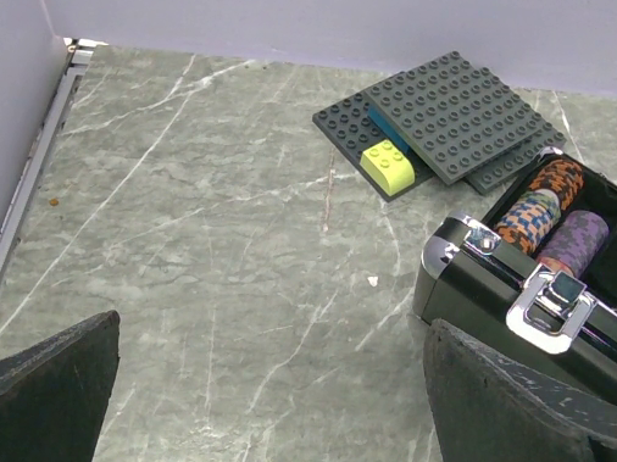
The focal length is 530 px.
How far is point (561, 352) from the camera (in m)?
0.204
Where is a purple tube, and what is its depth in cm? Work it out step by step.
Pixel: (574, 244)
Endpoints: (557, 229), (594, 255)
Span in the image = sqrt((594 - 557)^2 + (255 - 229)^2) = 45 px
True span ≈ 3.7 cm
Depth = focal length * true span / span in the image = 530 * 3.7 / 45 = 43.6 cm
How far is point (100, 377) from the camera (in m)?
0.135
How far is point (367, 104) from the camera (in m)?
0.567
